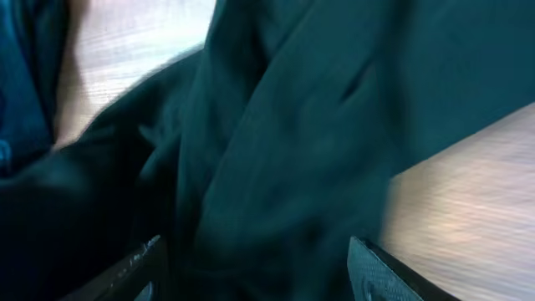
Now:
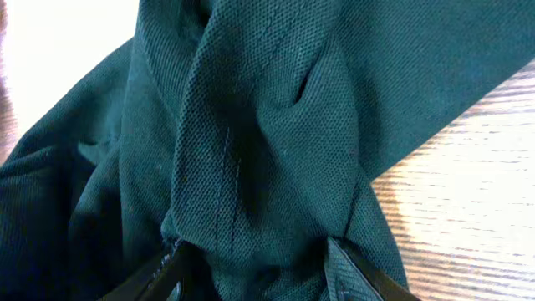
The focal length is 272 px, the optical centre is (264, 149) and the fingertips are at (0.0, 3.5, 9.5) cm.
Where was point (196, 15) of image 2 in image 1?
[250, 44]
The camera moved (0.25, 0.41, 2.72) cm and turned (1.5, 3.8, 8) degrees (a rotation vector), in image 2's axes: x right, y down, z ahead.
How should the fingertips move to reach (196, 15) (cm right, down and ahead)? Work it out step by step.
Same point in image 1: (250, 44)
Lens distortion: small
With the camera's turn undone = (250, 44) rotated by (-1.5, -3.8, -8) degrees = (218, 56)
Shift in y = 56 − 15 = 41 px
Pixels from centre = 56 − 149 = -93 px
Depth = (focal length × move down − pixels from centre × move ahead) / shift = (272 × 0.41 − (-93) × 2.72) / 41 = (111.52 − (-252.96)) / 41 = 364.48 / 41 = 8.9 cm
Right of the camera = (x − centre x) × depth / focal length = (196 − 264) × 8.9 / 272 = -2.2 cm
Down from the camera = (y − centre y) × depth / focal length = (15 − 149) × 8.9 / 272 = -4.4 cm
From the fingertips = (right, down, depth) − fingertips = (-2.2, -4.4, 8.9) − (0.0, 3.5, 9.5) = (-2.2, -7.9, -0.6) cm
Between the fingers? no
